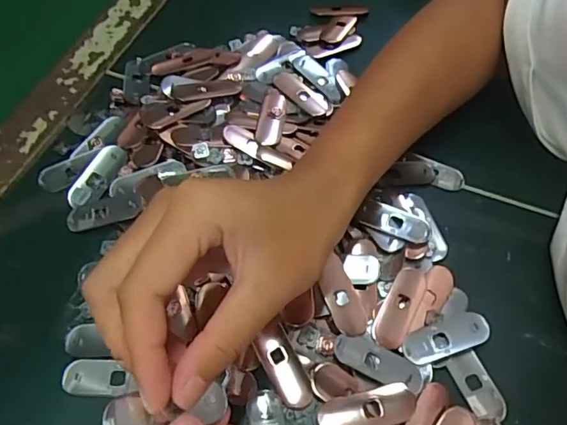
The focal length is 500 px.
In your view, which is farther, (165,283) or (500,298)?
(500,298)

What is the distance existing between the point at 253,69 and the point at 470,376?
0.255 metres

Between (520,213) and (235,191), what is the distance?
21.6cm

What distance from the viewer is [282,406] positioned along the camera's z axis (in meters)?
0.260

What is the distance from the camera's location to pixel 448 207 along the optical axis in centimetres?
33.0

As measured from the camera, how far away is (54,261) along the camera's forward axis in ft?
0.987

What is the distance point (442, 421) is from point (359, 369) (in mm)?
48

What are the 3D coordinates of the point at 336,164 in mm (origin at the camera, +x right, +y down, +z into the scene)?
(27, -24, 248)

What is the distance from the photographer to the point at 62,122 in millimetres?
358

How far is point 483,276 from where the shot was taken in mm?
302

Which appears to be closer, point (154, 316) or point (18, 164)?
point (154, 316)

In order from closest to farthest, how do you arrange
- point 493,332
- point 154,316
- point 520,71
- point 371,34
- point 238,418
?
point 154,316
point 238,418
point 493,332
point 520,71
point 371,34

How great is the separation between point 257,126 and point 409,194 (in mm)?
114

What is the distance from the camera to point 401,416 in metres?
0.253

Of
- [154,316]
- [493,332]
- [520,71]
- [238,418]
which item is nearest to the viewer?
[154,316]

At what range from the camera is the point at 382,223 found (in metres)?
0.309

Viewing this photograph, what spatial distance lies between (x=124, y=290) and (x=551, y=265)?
24.9 cm

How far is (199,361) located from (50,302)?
0.140 meters

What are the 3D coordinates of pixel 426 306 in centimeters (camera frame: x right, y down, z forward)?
(8.3, 5.4, 28.8)

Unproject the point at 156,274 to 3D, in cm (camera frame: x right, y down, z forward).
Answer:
(-4.7, 2.3, 18.2)

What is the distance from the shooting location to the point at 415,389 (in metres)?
0.260

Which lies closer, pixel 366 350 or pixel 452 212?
pixel 366 350

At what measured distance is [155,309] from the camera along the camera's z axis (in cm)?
18.2
